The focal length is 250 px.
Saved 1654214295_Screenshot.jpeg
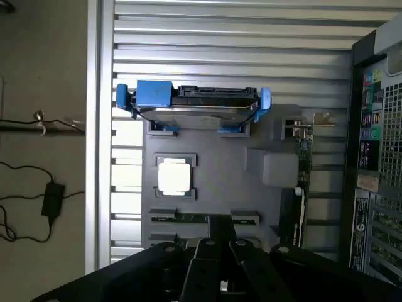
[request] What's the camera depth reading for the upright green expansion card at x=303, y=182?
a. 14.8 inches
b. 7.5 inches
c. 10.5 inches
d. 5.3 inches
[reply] c
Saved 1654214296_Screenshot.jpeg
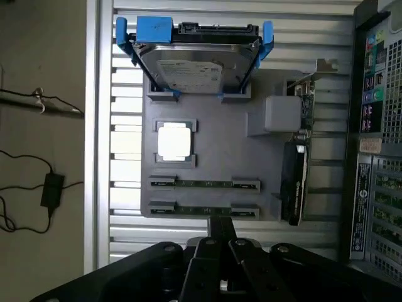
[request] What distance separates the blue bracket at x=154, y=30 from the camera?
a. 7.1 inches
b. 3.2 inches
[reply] a
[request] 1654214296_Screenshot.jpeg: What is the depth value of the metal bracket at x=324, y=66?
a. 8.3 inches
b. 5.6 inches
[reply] a
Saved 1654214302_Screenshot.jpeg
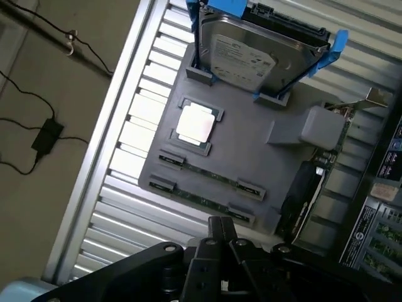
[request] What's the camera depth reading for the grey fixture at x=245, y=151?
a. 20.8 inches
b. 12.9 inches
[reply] b
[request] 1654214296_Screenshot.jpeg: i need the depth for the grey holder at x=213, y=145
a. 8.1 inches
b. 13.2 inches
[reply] b
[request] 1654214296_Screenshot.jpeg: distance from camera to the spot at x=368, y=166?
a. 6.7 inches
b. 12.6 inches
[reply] b
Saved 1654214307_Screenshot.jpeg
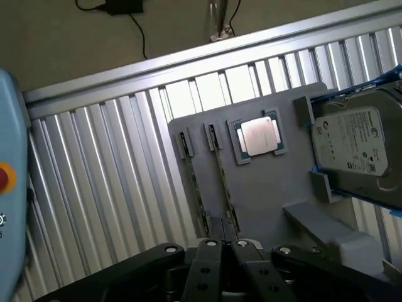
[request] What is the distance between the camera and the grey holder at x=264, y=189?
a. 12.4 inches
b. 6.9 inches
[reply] a
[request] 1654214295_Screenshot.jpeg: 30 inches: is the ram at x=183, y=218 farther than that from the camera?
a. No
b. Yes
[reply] a
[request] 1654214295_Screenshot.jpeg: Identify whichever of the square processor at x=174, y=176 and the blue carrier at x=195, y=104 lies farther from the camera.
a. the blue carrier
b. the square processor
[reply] b
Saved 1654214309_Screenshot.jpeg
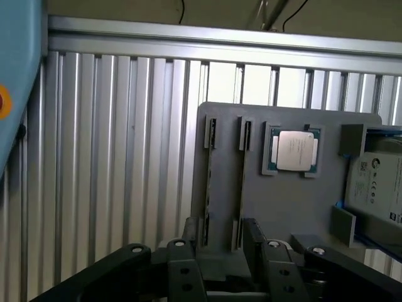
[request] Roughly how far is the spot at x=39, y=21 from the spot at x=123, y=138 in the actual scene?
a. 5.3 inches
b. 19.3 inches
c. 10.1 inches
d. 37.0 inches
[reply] a
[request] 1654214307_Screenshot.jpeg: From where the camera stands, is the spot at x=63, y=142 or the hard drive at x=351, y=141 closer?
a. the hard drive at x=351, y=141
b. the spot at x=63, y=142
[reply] a
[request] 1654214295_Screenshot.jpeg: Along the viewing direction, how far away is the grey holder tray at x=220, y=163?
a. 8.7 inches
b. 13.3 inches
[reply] b
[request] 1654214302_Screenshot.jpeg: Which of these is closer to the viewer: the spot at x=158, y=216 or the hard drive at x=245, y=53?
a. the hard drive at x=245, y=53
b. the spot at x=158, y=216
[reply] a
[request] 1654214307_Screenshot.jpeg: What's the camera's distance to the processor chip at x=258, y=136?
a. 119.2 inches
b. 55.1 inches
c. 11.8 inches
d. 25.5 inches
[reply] c
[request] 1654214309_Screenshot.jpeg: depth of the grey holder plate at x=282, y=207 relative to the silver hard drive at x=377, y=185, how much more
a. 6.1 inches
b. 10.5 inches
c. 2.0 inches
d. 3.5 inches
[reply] c
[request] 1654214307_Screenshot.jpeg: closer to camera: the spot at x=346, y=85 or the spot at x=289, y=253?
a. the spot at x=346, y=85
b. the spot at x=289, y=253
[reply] b
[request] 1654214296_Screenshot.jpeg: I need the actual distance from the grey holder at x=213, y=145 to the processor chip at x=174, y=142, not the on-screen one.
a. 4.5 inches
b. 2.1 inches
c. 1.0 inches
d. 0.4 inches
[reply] b
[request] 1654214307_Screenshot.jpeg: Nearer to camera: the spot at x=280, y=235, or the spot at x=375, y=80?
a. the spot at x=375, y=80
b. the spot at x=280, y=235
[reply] a
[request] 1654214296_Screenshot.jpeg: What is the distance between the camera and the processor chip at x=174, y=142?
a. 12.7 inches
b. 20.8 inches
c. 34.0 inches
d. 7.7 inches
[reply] a
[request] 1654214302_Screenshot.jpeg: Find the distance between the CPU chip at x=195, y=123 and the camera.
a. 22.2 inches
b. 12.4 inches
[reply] b
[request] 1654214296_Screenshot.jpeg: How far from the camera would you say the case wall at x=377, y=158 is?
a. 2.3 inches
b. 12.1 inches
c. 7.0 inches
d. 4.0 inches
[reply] b
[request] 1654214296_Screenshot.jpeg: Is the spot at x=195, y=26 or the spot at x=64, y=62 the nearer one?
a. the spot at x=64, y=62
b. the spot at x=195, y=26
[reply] b
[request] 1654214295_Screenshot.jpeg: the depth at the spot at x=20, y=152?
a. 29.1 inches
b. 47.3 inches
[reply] b
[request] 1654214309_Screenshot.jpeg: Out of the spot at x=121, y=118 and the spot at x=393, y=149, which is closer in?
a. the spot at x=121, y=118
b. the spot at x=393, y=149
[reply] b
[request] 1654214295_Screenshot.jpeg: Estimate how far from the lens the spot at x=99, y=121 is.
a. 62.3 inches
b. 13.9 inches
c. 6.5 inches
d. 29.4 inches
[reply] b
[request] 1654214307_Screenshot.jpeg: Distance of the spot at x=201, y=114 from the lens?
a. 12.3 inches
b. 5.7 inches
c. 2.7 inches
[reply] a
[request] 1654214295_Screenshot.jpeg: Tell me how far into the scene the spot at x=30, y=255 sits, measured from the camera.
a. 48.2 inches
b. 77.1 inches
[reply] a
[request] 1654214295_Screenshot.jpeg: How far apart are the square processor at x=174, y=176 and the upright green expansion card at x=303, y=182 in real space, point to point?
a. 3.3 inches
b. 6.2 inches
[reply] b
